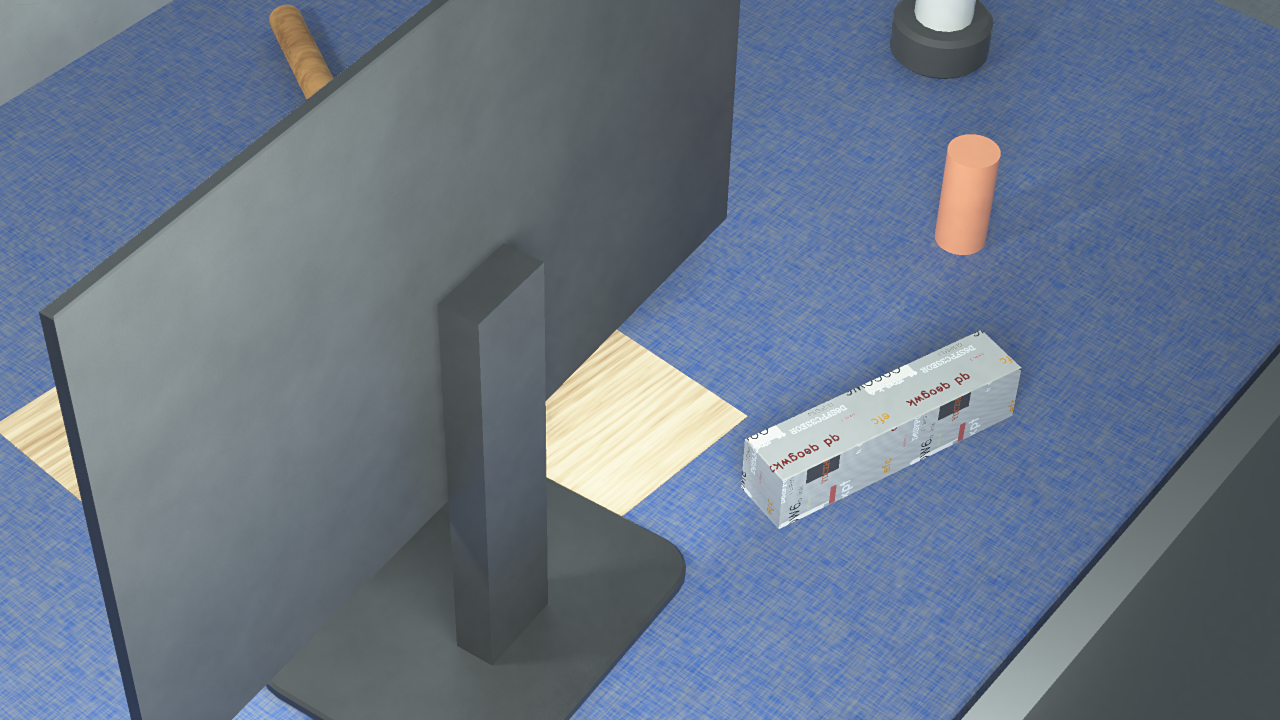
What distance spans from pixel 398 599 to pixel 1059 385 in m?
0.458

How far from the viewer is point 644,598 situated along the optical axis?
4.406 ft

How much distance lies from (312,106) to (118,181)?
688 mm

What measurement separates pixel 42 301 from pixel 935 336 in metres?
0.595

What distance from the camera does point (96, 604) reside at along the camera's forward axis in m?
1.345

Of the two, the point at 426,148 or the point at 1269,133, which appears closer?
the point at 426,148

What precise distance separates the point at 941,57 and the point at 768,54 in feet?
0.431

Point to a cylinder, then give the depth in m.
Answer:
(967, 194), 1.540 m

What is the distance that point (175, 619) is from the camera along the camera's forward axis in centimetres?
104.0

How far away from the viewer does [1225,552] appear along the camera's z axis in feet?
3.763

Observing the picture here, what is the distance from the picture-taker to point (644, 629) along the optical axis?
1334 millimetres

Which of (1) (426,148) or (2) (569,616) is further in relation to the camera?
(2) (569,616)

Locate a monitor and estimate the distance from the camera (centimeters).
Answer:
(396, 371), 112.1 centimeters

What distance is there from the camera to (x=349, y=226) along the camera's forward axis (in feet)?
3.371

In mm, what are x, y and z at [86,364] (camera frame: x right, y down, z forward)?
(-218, 2, 902)

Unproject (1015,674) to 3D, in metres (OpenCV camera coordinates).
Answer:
(0.161, 0.135, 0.984)

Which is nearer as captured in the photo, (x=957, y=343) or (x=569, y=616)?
(x=569, y=616)

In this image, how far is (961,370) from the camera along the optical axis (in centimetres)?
143.4

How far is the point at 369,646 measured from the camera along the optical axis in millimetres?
1314
